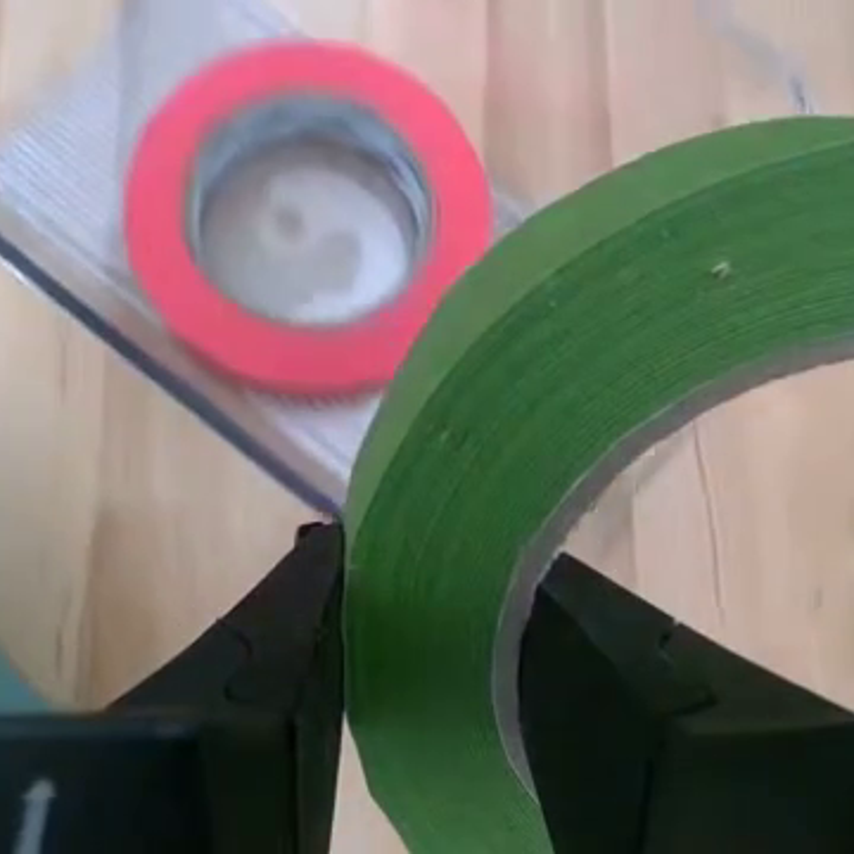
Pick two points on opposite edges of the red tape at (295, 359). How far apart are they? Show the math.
True size ≈ 11.8 cm
Edges: (194, 352), (402, 69)
Size in the image = sqrt((402 - 194)^2 + (352 - 69)^2) = 351 px
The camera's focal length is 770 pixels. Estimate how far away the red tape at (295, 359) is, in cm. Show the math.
Distance from the camera = focal length * true size / size in the image = 770 * 11.8 / 351 = 25.9 cm
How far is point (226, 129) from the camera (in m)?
0.255
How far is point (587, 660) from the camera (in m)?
0.073
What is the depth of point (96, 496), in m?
0.259
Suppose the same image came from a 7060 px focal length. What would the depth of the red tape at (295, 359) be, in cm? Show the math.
Distance from the camera = focal length * true size / size in the image = 7060 * 11.8 / 351 = 237.3 cm
